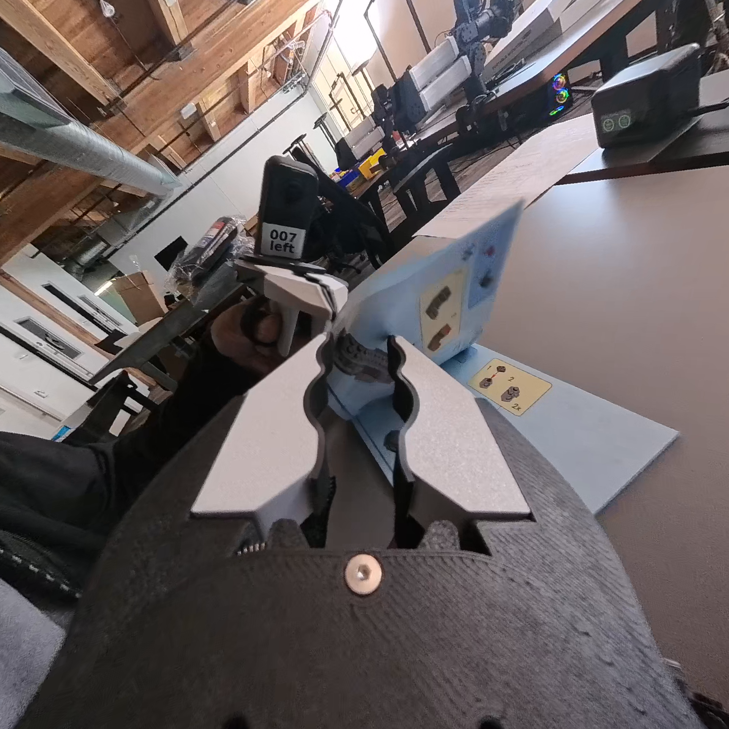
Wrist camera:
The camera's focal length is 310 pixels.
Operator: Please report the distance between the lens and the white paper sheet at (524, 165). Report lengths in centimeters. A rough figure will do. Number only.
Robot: 46
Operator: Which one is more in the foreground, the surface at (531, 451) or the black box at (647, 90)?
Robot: surface at (531, 451)
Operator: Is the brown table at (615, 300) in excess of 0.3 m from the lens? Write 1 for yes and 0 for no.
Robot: 0
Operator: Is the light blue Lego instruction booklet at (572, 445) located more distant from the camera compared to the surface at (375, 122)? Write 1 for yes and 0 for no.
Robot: 0
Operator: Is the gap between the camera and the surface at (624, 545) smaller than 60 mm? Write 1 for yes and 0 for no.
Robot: 0
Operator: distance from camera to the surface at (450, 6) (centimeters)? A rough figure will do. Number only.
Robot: 339
